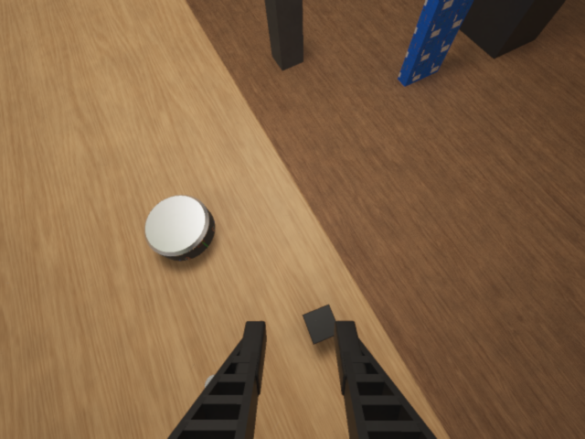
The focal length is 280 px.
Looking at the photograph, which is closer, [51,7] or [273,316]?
[273,316]

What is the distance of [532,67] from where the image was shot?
1.27 m

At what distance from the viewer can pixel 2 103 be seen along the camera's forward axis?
496 mm

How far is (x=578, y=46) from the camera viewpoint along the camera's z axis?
130.7 centimetres

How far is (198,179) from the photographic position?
0.42 m

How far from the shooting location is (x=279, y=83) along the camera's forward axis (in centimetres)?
131.9

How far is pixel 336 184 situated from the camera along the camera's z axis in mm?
1105

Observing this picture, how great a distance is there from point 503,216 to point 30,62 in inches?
55.21

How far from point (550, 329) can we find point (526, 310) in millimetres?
82

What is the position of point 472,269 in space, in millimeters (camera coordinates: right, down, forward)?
(622, 172, 957)

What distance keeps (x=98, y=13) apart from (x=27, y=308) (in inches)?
23.30

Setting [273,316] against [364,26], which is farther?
[364,26]

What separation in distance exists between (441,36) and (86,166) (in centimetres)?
129.6

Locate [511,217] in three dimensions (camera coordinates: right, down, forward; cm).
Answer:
(80.6, -0.8, 101.8)

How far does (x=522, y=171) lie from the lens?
1083mm

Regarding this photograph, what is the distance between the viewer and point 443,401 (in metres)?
0.82

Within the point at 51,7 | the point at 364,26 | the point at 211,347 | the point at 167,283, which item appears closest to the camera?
the point at 211,347

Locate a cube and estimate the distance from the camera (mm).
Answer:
(320, 324), 303 mm

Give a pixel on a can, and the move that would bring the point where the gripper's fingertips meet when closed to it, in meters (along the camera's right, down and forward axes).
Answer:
[179, 228], offset (-0.147, -0.038, 0.228)
